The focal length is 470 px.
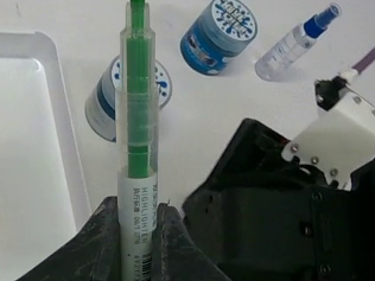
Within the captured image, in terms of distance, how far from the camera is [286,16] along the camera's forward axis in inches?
27.42

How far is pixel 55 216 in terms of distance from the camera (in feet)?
1.321

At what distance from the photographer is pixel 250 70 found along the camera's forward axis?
61.0 centimetres

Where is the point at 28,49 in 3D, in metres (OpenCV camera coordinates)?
(-0.152, -0.087, 0.442)

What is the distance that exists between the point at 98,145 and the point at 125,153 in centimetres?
35.8

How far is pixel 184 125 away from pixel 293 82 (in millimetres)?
200

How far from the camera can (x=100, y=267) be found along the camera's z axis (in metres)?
0.089

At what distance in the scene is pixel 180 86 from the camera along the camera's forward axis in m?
0.540

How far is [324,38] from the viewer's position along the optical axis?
0.720m

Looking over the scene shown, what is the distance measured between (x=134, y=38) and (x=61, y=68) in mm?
346

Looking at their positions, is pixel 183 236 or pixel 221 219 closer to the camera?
pixel 183 236

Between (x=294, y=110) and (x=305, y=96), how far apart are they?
0.118 ft

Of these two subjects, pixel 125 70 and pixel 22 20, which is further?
pixel 22 20

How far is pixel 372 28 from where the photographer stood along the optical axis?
0.799 metres

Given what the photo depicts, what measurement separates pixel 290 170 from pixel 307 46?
26.7cm

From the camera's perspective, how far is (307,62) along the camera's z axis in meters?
0.675

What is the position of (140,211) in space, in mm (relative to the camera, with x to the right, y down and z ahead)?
(-11, 17, 110)

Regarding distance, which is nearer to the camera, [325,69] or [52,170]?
[52,170]

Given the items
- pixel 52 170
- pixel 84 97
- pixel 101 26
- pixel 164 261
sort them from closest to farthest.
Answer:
pixel 164 261 < pixel 52 170 < pixel 84 97 < pixel 101 26

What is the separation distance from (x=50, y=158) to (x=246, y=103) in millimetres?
260

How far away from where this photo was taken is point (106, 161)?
45.3 cm

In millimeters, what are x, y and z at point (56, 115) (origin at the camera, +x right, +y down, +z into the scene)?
(-124, -23, 436)

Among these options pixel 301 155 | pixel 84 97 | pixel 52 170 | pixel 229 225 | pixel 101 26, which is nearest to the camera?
pixel 229 225
